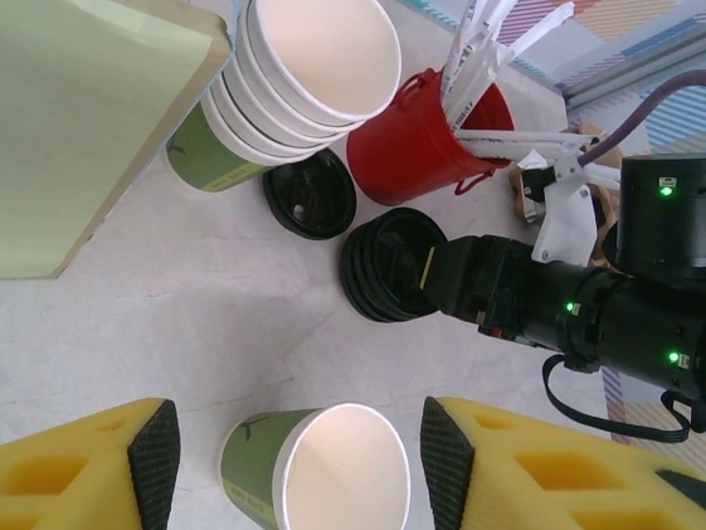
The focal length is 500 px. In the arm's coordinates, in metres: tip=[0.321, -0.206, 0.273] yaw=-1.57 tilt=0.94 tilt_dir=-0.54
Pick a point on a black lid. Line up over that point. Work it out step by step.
Black lid: pixel (310, 194)
Where the gripper would land: (51, 406)
Gap right in the image ≈ 0.179 m
Gap up in the image ≈ 0.170 m
Image right, in the arm's axes = (cos(yaw), sin(yaw)) = (cos(-1.57), sin(-1.57)) = (0.001, -1.000)
Image up, in the arm's axes = (-sin(yaw), cos(yaw)) = (1.000, 0.001)
Move = gap right × image right + gap up × image up = 0.179 × (0.001, -1.000) + 0.170 × (1.000, 0.001) = (0.170, -0.179) m
Target = tip + move = (0.321, -0.206) + (0.170, -0.179) = (0.491, -0.385) m
Length of the move = √(0.170² + (-0.179)²) = 0.247 m
Lined up before the move (within 0.02 m)? 0.247 ≥ 0.02, so no
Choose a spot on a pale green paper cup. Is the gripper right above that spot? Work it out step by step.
Pale green paper cup: pixel (310, 473)
Where the gripper would land: (51, 406)
Gap right in the image ≈ 0.163 m
Gap up in the image ≈ -0.046 m
Image right, in the arm's axes = (cos(yaw), sin(yaw)) = (cos(-1.57), sin(-1.57)) = (0.001, -1.000)
Image up, in the arm's axes = (-sin(yaw), cos(yaw)) = (1.000, 0.001)
Move = gap right × image right + gap up × image up = 0.163 × (0.001, -1.000) + (-0.046) × (1.000, 0.001) = (-0.046, -0.163) m
Target = tip + move = (0.321, -0.206) + (-0.046, -0.163) = (0.275, -0.369) m
Length of the move = √((-0.046)² + (-0.163)²) = 0.169 m
Lined up (within 0.02 m)? 0.169 ≥ 0.02, so no
